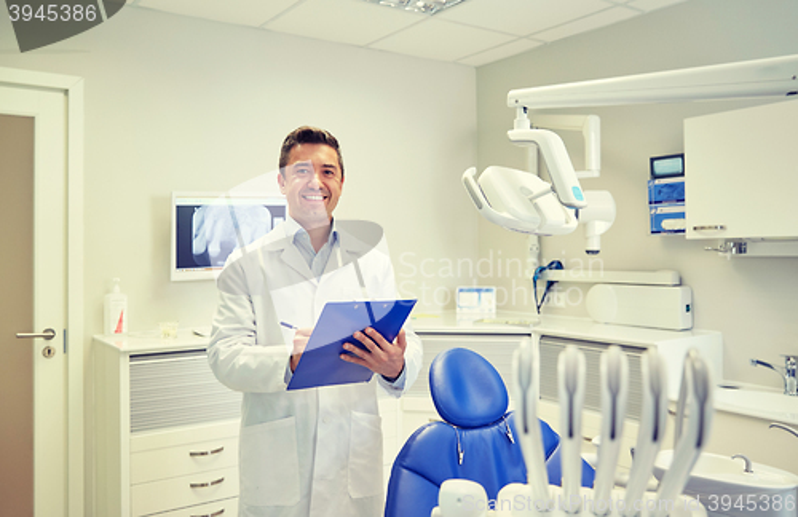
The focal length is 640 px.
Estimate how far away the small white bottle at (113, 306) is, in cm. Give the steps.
Opposite edges: (115, 277), (115, 333)
True size ≈ 24.9 cm
Size in pixels = 333 − 277 = 56 px
Distance = focal length × true size / size in pixels = 640 × 24.9 / 56 = 284.6 cm
